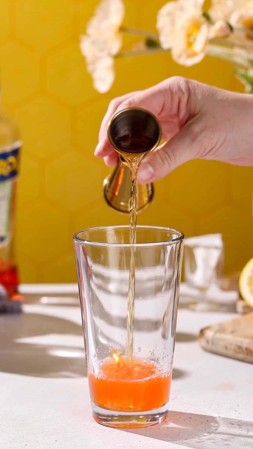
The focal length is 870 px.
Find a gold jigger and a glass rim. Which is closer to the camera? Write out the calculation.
Gold jigger: pixel (131, 144), depth ~ 71.0 cm
Glass rim: pixel (129, 245), depth ~ 62.7 cm
Compare the depths: 62.7 < 71.0
Closer to the camera: glass rim
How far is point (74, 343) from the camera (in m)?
0.855
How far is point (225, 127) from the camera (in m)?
0.790
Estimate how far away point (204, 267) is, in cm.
99.9
